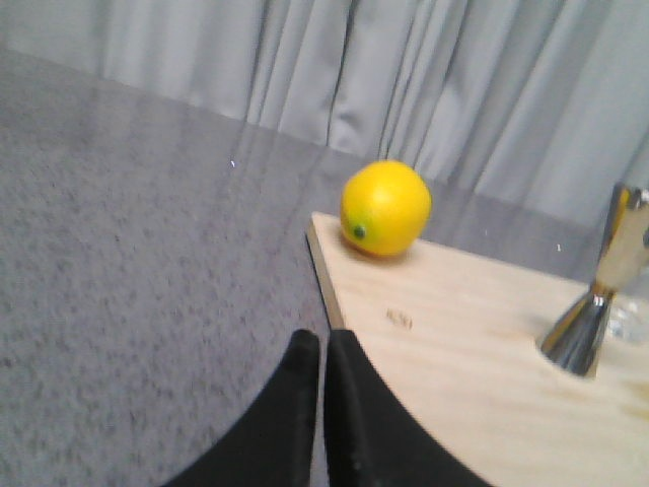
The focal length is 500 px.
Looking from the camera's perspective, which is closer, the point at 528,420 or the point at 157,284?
the point at 528,420

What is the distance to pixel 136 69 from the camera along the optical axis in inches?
26.45

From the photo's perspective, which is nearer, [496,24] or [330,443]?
[330,443]

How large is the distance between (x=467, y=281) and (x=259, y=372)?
212 mm

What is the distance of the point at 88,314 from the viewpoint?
0.806 ft

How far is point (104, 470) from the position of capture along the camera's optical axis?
6.94 inches

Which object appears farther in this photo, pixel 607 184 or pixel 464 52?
pixel 607 184

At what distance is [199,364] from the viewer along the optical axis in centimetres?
23.9

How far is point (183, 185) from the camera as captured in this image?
0.433 m

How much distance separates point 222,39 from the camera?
0.662 metres

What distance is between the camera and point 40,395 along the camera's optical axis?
19.5 cm

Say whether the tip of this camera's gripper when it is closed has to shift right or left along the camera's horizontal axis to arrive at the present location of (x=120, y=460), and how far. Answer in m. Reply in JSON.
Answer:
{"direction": "left", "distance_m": 0.073}

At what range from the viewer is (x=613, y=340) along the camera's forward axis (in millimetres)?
393

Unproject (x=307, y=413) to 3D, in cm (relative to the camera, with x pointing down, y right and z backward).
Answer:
(3.0, -0.3, -7.9)

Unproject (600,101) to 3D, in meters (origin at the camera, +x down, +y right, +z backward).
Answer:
(-0.190, 0.433, -0.792)

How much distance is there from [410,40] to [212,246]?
18.47 inches

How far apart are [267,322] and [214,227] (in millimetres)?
115

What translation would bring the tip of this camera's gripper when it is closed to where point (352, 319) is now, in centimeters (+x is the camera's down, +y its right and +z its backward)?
(2.2, 1.6, -17.0)

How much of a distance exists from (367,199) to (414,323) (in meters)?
0.093

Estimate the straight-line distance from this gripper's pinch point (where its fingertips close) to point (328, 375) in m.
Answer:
0.016

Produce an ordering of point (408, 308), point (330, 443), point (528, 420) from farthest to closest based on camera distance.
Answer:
point (408, 308) > point (528, 420) > point (330, 443)

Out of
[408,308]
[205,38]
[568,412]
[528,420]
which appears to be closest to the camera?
[528,420]

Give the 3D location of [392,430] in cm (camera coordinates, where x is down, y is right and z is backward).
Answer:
(3.1, 1.0, -7.4)

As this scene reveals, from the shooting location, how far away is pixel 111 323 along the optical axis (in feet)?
0.803

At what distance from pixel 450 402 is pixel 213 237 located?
200 mm

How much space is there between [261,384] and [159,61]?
554mm

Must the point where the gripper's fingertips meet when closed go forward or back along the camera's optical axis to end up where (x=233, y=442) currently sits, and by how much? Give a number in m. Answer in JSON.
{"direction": "back", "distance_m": 0.046}
